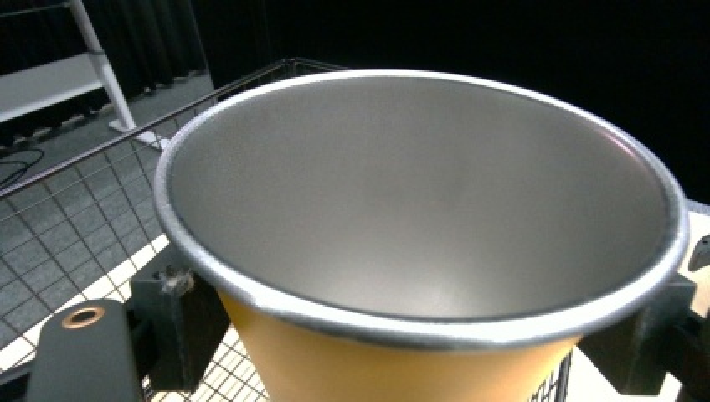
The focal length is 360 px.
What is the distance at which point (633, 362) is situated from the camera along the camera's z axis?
0.228ft

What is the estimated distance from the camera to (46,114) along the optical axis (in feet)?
5.950

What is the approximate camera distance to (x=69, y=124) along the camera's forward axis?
1906 millimetres

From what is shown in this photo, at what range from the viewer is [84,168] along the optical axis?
1.564m

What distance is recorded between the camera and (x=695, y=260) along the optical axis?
0.252 metres

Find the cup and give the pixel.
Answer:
(419, 208)

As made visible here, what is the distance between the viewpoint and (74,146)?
68.28 inches

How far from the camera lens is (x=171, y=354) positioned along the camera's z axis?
7.0 cm

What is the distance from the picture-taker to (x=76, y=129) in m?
1.863
